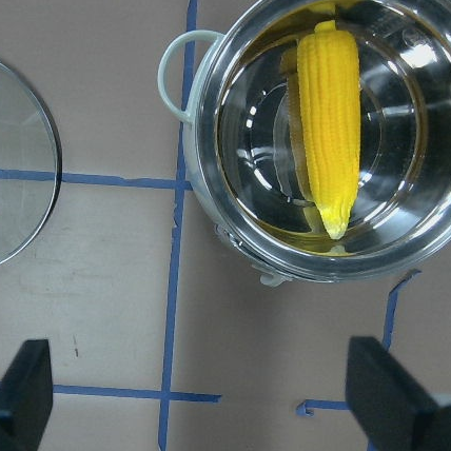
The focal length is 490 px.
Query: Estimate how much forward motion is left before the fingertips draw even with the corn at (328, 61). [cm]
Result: 28.4cm.
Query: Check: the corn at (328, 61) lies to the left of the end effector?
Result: No.
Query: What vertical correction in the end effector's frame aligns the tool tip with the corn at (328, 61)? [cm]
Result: Up by 12.4cm.
